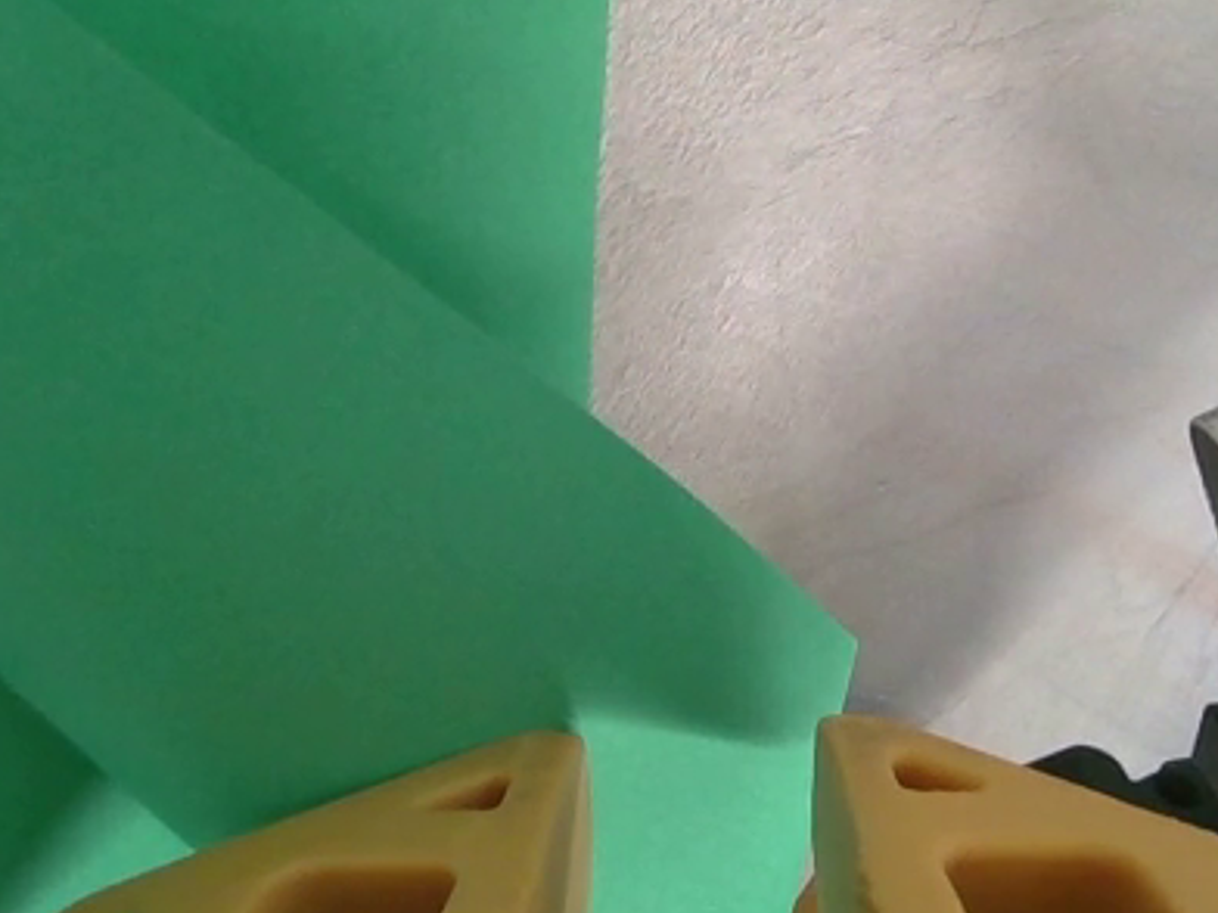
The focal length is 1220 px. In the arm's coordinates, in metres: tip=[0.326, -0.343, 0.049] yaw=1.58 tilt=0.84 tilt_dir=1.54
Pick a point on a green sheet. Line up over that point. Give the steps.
Green sheet: pixel (144, 268)
Spot straight below the gripper: (605, 711)
Gap right in the picture ≈ -0.022 m
Gap up in the picture ≈ 0.041 m
Picture right, in the arm's axes = (cos(yaw), sin(yaw)) = (cos(1.58), sin(1.58)) = (-0.009, 1.000)
Picture up, in the arm's axes = (-sin(yaw), cos(yaw)) = (-1.000, -0.009)
Move = gap right × picture right + gap up × picture up = -0.022 × (-0.009, 1.000) + 0.041 × (-1.000, -0.009) = (-0.041, -0.022) m
Goal = tip + move = (0.326, -0.343) + (-0.041, -0.022) = (0.285, -0.365) m
Distance to move = √((-0.041)² + (-0.022)²) = 0.047 m
Lined up before the move (within 0.02 m)? 0.047 ≥ 0.02, so no
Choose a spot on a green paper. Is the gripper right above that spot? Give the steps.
Green paper: pixel (253, 517)
Spot straight below the gripper: (605, 711)
Gap right in the picture ≈ -0.020 m
Gap up in the picture ≈ 0.024 m
Picture right, in the arm's axes = (cos(yaw), sin(yaw)) = (cos(1.58), sin(1.58)) = (-0.009, 1.000)
Picture up, in the arm's axes = (-sin(yaw), cos(yaw)) = (-1.000, -0.009)
Move = gap right × picture right + gap up × picture up = -0.020 × (-0.009, 1.000) + 0.024 × (-1.000, -0.009) = (-0.024, -0.020) m
Goal = tip + move = (0.326, -0.343) + (-0.024, -0.020) = (0.302, -0.363) m
Distance to move = √((-0.024)² + (-0.020)²) = 0.031 m
Lined up (within 0.02 m)? 0.031 ≥ 0.02, so no
